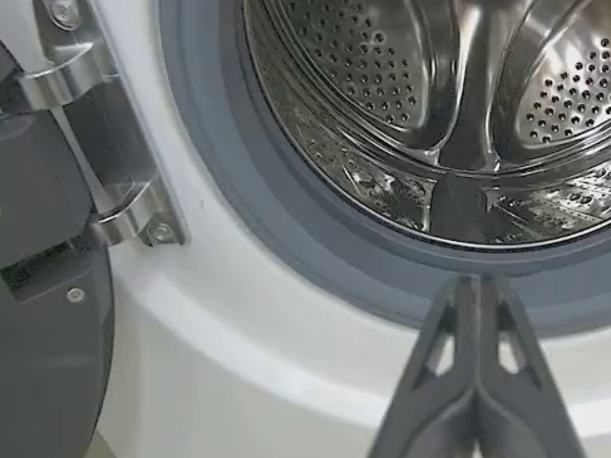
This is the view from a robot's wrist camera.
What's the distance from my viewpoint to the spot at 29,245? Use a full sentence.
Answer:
From the look of it, the spot at 29,245 is 325 millimeters from the camera.
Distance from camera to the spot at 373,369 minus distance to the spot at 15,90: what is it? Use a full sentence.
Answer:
The additional distance from the camera to the spot at 373,369, beyond the spot at 15,90, is 110 millimeters.
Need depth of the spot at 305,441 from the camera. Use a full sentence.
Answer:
The depth of the spot at 305,441 is 451 millimeters.
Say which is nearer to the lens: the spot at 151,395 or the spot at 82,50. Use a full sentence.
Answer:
Between the spot at 151,395 and the spot at 82,50, the lens is nearest to the spot at 82,50.
